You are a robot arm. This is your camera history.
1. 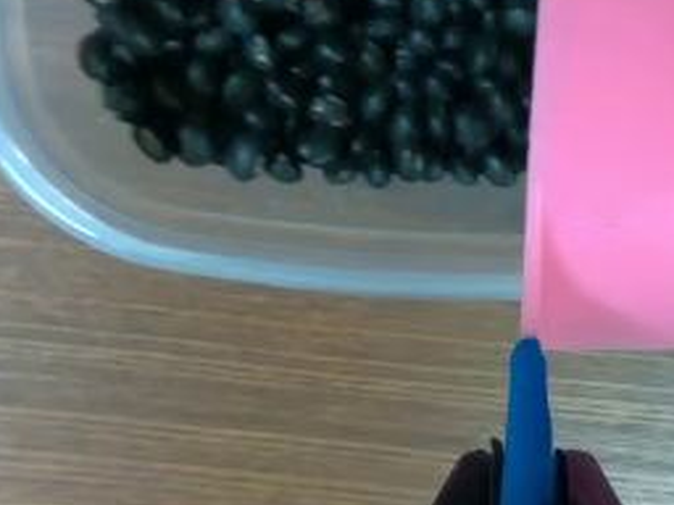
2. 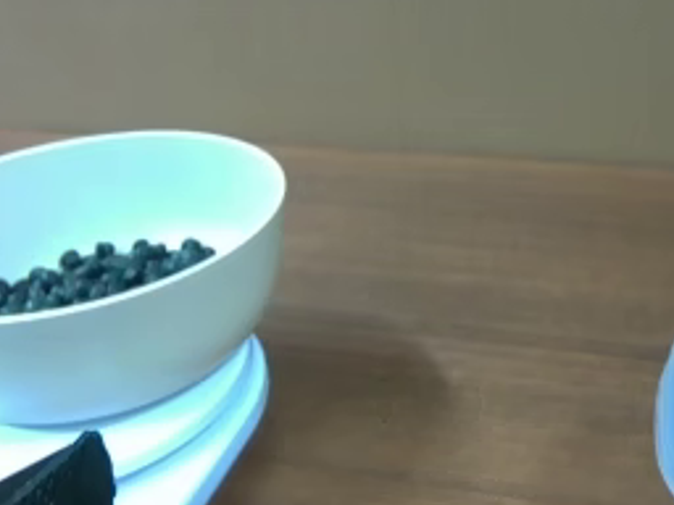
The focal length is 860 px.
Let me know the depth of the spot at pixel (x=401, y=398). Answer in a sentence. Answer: The spot at pixel (x=401, y=398) appears at a camera distance of 408 millimeters.
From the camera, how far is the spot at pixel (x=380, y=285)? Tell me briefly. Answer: The depth of the spot at pixel (x=380, y=285) is 497 millimeters.
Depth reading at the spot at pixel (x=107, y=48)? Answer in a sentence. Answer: The camera sees the spot at pixel (x=107, y=48) at a depth of 723 millimeters.
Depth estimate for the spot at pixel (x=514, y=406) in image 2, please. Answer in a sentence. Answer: In camera coordinates, the spot at pixel (x=514, y=406) in image 2 has a depth of 390 millimeters.
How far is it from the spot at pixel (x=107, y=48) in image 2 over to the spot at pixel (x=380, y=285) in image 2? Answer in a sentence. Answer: Taking depth into account, the spot at pixel (x=107, y=48) in image 2 and the spot at pixel (x=380, y=285) in image 2 are 356 millimeters apart.
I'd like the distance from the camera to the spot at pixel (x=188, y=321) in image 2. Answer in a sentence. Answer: The spot at pixel (x=188, y=321) in image 2 is at a depth of 339 millimeters.
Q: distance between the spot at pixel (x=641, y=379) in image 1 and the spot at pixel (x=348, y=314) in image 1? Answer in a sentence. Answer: distance from the spot at pixel (x=641, y=379) in image 1 to the spot at pixel (x=348, y=314) in image 1 is roughly 91 millimeters
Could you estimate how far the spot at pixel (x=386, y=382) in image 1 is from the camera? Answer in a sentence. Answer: The estimated depth of the spot at pixel (x=386, y=382) in image 1 from the camera is 253 millimeters.
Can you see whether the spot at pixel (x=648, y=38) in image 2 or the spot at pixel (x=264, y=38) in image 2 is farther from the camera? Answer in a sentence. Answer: Depth comparison of the spot at pixel (x=648, y=38) in image 2 and the spot at pixel (x=264, y=38) in image 2: the farther is the spot at pixel (x=264, y=38) in image 2.
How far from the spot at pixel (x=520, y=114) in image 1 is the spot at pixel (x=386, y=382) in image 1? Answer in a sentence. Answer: The estimated distance from the spot at pixel (x=520, y=114) in image 1 to the spot at pixel (x=386, y=382) in image 1 is 96 millimeters.
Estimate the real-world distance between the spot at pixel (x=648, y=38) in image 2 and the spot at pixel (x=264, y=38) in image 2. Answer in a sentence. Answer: As the crow flies, the spot at pixel (x=648, y=38) in image 2 to the spot at pixel (x=264, y=38) in image 2 is 290 millimeters.
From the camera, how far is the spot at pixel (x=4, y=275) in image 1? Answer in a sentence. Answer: The distance between the camera and the spot at pixel (x=4, y=275) in image 1 comes out to 244 millimeters.
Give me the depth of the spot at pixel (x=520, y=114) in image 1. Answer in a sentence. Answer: The estimated depth of the spot at pixel (x=520, y=114) in image 1 from the camera is 192 millimeters.
